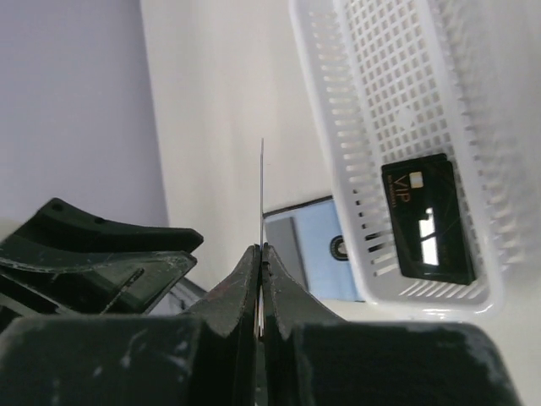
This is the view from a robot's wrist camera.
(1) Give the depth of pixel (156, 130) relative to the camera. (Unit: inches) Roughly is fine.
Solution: 30 inches
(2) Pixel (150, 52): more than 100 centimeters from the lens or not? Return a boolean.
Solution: false
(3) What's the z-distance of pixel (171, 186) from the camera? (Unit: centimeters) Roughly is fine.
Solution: 73 centimeters
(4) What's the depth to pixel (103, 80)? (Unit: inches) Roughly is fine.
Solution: 29 inches
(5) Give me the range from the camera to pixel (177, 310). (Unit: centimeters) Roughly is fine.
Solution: 80 centimeters
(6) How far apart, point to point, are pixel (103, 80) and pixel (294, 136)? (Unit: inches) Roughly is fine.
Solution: 23 inches
